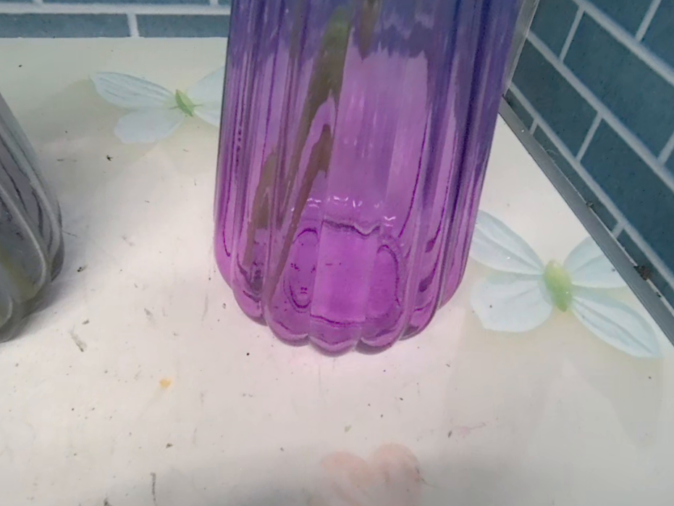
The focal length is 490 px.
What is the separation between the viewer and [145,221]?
0.243 metres

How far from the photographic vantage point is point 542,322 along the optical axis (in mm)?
230

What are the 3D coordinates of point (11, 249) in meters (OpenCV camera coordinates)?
(-0.117, 0.000, 0.172)

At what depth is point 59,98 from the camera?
312 millimetres

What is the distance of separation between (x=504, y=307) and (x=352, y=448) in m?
0.104

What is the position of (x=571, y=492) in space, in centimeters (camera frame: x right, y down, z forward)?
(8.6, 8.2, 17.3)

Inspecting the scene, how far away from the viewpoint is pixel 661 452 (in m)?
0.190

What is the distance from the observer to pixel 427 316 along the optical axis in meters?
0.196

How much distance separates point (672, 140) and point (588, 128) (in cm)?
7.2

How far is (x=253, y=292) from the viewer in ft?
0.647

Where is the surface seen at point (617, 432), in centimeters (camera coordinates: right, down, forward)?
(11.2, 6.8, 19.4)

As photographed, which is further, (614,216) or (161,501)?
(614,216)

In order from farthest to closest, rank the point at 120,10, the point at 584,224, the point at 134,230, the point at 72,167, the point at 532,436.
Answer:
the point at 120,10, the point at 584,224, the point at 72,167, the point at 134,230, the point at 532,436

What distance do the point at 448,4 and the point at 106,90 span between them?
0.852 ft

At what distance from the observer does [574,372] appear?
0.697 feet

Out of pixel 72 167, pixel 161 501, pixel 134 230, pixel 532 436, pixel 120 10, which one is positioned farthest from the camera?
pixel 120 10

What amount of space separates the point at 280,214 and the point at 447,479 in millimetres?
106

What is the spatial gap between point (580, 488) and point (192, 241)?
0.191m

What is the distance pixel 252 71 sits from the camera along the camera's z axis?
15.5cm

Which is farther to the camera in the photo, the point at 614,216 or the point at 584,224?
the point at 614,216

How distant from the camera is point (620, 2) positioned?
1.200 feet

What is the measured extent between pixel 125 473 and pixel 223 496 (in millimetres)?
35

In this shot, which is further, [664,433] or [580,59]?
[580,59]
